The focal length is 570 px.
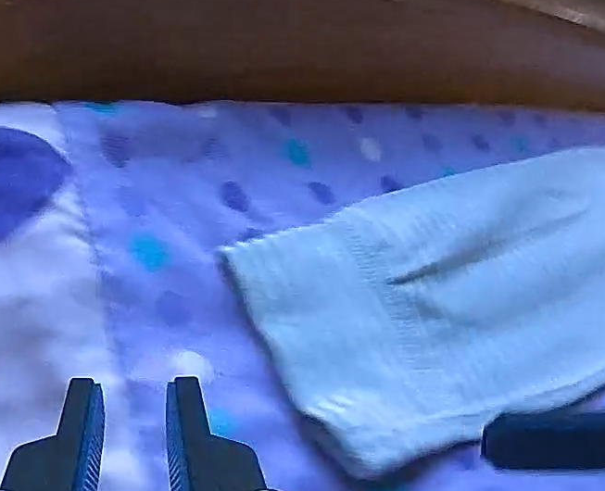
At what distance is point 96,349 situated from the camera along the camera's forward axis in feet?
0.491

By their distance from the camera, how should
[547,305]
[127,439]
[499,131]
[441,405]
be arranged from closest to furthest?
1. [127,439]
2. [441,405]
3. [547,305]
4. [499,131]

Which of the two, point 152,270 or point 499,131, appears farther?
point 499,131

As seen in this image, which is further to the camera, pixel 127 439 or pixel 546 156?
pixel 546 156

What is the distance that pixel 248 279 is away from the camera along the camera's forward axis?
188 millimetres

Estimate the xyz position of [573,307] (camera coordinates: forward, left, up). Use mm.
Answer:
(250, -132, -28)

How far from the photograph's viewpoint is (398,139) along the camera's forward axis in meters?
0.276

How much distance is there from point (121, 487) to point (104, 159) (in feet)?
0.355

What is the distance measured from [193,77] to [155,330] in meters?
0.123

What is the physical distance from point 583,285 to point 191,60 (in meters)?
0.215

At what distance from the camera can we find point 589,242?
0.289 m

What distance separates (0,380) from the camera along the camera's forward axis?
0.132m

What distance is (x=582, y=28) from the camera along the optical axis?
368 millimetres

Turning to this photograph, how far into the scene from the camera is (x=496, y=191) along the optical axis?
28.2 centimetres

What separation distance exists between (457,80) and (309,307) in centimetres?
20.1

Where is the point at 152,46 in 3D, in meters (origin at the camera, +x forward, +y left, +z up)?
(0.217, 0.058, 0.082)

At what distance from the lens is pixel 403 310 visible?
0.684 feet

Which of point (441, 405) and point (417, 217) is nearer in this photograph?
point (441, 405)

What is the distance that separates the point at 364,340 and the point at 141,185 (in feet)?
0.304

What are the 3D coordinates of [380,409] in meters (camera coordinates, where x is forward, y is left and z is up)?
(0.178, -0.027, -0.052)

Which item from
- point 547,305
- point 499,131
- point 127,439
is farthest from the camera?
point 499,131

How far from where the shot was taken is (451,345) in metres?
0.207

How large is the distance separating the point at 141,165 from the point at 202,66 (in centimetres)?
6.7
